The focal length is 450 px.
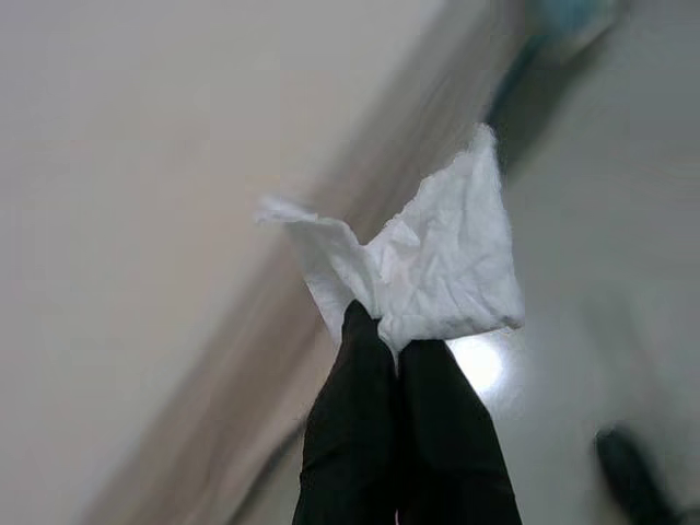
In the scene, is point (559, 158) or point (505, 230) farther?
point (559, 158)

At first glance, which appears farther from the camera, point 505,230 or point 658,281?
point 658,281

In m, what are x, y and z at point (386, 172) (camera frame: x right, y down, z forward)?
(0.034, -0.093, 0.463)

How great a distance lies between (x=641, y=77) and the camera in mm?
854

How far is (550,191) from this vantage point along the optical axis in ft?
2.76

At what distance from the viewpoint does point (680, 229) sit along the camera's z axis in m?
0.82

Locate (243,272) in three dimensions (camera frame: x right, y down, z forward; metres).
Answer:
(-0.092, 0.009, 0.372)

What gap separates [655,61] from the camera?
0.85 meters

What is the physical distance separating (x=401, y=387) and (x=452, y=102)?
18.72 inches

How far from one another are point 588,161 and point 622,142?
2.86 inches

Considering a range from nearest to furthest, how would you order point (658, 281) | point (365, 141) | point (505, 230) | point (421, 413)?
point (421, 413), point (505, 230), point (365, 141), point (658, 281)

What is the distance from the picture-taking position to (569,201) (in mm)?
836

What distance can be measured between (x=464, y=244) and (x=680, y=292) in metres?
0.93

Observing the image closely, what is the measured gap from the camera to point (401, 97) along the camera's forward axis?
0.42 meters

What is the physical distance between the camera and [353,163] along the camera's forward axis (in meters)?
0.41

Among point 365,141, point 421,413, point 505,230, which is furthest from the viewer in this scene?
point 365,141

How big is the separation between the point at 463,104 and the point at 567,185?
0.43m

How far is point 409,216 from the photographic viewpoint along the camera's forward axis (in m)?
0.10

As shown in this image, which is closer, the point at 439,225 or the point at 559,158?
the point at 439,225

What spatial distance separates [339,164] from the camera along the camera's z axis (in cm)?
39.7

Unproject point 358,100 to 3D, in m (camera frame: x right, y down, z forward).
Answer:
(0.004, -0.140, 0.385)

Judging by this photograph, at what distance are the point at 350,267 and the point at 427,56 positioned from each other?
1.243 ft

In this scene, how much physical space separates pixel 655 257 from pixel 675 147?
0.21m
